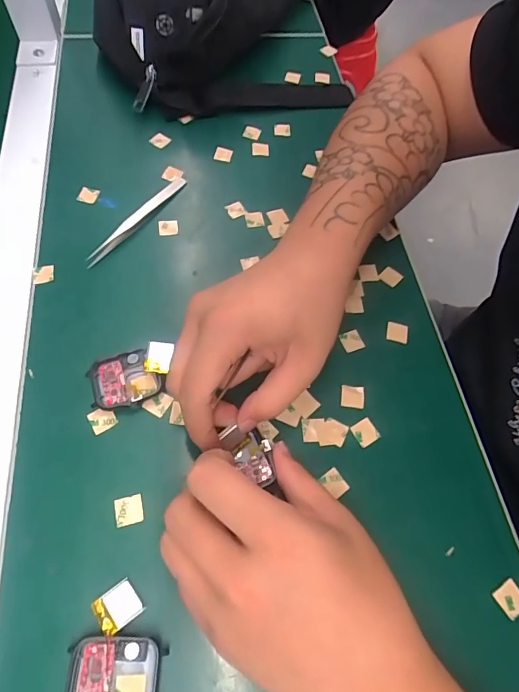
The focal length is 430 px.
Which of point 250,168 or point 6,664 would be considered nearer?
point 6,664

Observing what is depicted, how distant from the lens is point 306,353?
246 mm

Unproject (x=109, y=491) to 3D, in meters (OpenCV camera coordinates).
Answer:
(-0.089, 0.086, 0.264)

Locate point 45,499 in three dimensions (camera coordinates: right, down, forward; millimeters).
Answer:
(-124, 89, 257)

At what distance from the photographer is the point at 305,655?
0.19 m

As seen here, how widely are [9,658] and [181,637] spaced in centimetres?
8.3

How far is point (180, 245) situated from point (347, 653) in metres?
0.28

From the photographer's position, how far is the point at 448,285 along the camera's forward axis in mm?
1548

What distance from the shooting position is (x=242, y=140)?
40.7 centimetres

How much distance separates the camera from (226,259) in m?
0.35

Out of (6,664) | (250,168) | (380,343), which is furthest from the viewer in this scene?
(250,168)

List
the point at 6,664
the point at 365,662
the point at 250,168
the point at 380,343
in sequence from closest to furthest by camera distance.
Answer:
the point at 365,662, the point at 6,664, the point at 380,343, the point at 250,168

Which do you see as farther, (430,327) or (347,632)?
(430,327)

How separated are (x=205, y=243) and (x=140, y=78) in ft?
0.64

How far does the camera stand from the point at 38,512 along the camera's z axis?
25.4 centimetres

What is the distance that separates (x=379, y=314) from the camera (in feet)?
1.10

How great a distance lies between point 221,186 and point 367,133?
131 millimetres

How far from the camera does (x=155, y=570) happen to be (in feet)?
0.82

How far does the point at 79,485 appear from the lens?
264 millimetres

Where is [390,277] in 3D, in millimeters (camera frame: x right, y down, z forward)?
(106, -56, 351)

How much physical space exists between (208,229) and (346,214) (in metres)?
0.13

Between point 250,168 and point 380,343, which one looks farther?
point 250,168

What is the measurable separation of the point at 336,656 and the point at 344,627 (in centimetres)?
1.2
